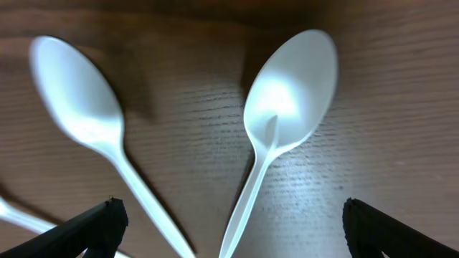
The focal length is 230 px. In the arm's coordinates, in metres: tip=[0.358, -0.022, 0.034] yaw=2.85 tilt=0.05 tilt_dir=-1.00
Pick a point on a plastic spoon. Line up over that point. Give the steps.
Plastic spoon: pixel (13, 216)
Going straight down, the gripper lands at: (233, 156)
Gap right in the image ~ -0.152 m
Gap up in the image ~ -0.052 m
Image right, in the arm's axes = (cos(yaw), sin(yaw)) = (cos(2.85), sin(2.85)) = (-0.958, 0.287)
Image up, in the arm's axes = (-sin(yaw), cos(yaw)) = (-0.287, -0.958)
Move = gap right * image right + gap up * image up = -0.152 * (-0.958, 0.287) + (-0.052) * (-0.287, -0.958) = (0.161, 0.006) m
Goal = tip + move = (0.358, -0.022) + (0.161, 0.006) = (0.519, -0.016) m
Distance to move = sqrt(0.161**2 + 0.006**2) = 0.161 m
Lined up to begin with (within 0.02 m)? 0.161 >= 0.02, so no
